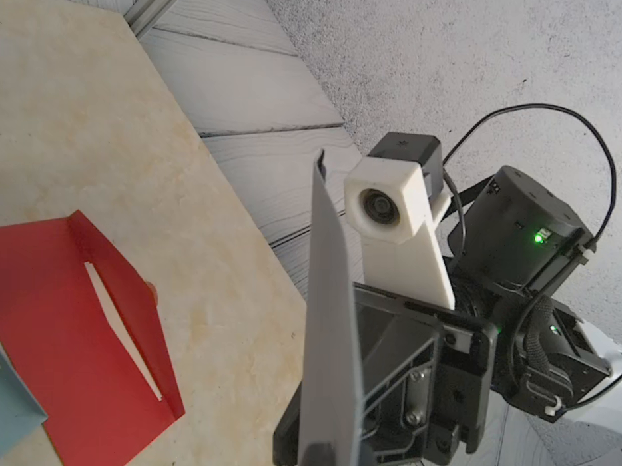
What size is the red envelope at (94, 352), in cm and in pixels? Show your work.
Physical span ≈ 21.8 cm
Edge pixels: (29, 223), (143, 448)
Span in pixels = √((143 - 29)² + (448 - 223)²) = 252 px
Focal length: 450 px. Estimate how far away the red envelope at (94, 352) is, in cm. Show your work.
Depth = focal length · physical span / span in pixels = 450 · 21.8 / 252 = 38.9 cm
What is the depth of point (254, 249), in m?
0.734
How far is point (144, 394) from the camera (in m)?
0.425
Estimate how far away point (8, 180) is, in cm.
41.7
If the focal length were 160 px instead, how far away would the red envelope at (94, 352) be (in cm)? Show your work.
Depth = focal length · physical span / span in pixels = 160 · 21.8 / 252 = 13.8 cm
